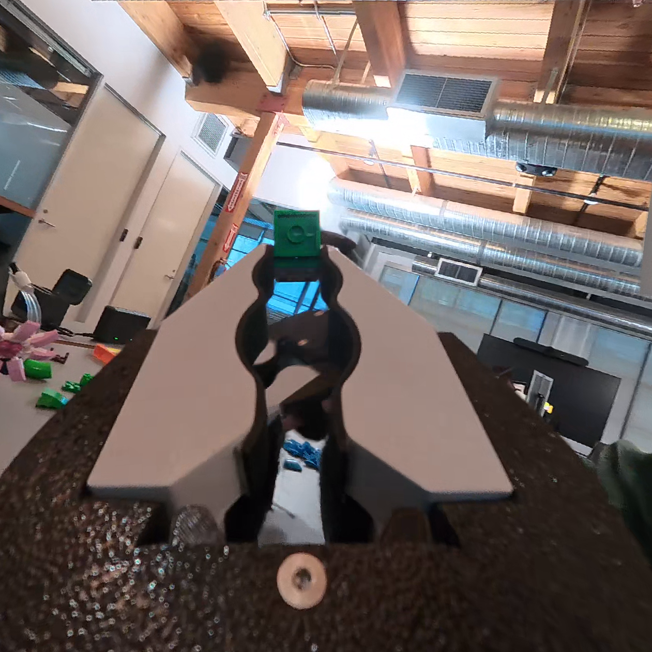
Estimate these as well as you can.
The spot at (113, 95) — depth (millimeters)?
3874 millimeters
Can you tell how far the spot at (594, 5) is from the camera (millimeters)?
2569 millimeters
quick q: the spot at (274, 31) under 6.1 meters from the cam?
yes
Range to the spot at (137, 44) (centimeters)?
386.2 centimeters
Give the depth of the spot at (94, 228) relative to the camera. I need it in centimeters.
423.9 centimeters
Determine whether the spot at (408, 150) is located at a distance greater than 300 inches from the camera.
no
